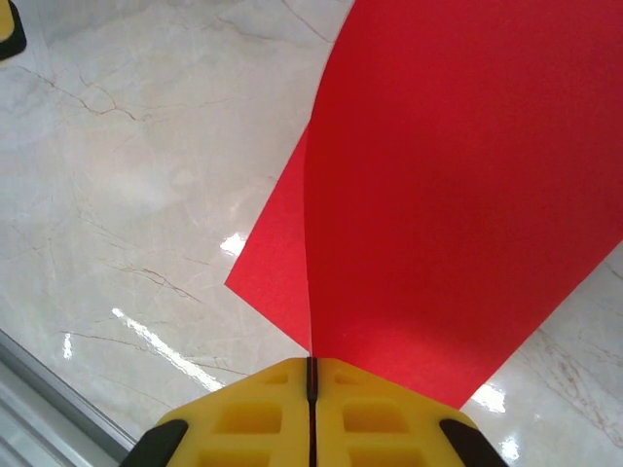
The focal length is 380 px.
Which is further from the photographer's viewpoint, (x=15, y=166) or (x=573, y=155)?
(x=15, y=166)

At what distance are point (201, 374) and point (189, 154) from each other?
97 millimetres

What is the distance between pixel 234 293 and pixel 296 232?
0.039 m

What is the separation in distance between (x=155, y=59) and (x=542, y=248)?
0.503 ft

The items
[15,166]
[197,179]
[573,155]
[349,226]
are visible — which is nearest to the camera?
[573,155]

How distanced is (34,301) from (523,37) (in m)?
0.252

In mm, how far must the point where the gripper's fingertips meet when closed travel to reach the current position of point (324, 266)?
48

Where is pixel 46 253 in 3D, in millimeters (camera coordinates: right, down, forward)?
(-137, 10, 199)

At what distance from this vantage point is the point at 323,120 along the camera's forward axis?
127mm

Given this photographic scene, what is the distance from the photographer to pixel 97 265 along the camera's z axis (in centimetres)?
18.5

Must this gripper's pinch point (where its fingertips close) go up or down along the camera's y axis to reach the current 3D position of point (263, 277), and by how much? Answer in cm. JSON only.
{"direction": "up", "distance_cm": 1.8}

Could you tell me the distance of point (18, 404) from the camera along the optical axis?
0.772ft

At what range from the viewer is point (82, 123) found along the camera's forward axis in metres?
0.172

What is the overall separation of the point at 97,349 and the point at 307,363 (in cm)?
15.9

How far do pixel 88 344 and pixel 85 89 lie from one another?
12.7cm

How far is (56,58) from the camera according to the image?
0.171 meters

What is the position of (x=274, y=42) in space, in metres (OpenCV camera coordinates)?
(-0.011, -0.066, 0.131)

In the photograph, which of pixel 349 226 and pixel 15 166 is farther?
pixel 15 166

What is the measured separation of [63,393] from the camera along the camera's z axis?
0.706ft

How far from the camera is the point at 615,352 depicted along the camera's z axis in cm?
10.8

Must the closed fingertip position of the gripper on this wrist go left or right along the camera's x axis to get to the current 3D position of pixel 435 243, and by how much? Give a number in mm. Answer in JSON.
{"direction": "right", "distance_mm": 39}

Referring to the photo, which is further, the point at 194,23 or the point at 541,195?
the point at 194,23

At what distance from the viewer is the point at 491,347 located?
119 millimetres

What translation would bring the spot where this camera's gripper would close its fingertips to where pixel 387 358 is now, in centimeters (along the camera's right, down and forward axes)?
(2.6, 0.7, 3.7)

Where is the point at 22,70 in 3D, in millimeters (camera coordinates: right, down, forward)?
(-136, -79, 181)

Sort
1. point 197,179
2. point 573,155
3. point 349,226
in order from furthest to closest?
point 197,179 → point 349,226 → point 573,155

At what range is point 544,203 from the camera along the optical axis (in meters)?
0.106
